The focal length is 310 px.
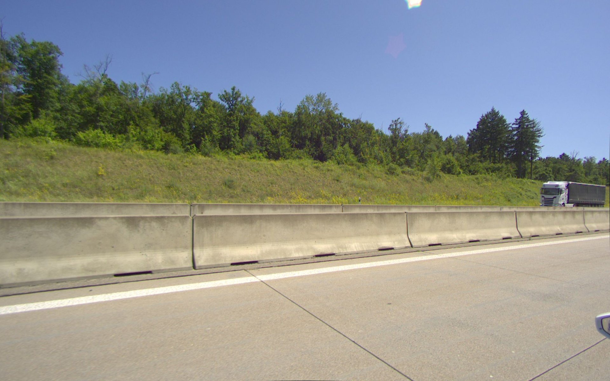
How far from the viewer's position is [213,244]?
6.29 m

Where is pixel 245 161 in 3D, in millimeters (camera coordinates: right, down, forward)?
(-7562, -3711, 38104)

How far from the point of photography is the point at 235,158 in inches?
1492

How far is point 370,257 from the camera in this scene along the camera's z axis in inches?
282

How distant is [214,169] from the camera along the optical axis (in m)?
34.4

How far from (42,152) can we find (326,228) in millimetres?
31238

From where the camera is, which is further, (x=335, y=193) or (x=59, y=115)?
(x=59, y=115)

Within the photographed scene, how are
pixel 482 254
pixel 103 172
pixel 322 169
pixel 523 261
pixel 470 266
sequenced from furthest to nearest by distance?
pixel 322 169 > pixel 103 172 > pixel 482 254 > pixel 523 261 > pixel 470 266

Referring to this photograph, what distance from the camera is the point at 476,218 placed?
11.0 metres

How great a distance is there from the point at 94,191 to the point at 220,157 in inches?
542

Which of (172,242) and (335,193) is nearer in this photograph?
(172,242)

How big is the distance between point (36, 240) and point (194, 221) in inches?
94.0

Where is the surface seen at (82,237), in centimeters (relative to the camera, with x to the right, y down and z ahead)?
(-376, 72, 521)

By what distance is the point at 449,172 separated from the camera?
6050 cm

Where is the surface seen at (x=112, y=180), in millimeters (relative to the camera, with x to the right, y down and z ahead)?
(-17029, -1062, 27379)

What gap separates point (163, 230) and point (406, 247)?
6081 mm

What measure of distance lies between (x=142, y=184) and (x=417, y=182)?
39448 mm

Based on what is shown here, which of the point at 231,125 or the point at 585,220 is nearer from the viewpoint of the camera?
the point at 585,220

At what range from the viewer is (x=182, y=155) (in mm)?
34616

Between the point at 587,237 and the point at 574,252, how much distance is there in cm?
437

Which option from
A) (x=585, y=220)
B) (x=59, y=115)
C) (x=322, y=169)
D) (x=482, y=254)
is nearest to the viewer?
(x=482, y=254)

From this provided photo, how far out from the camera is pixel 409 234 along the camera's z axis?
9166 mm

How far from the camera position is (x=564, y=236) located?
38.2ft
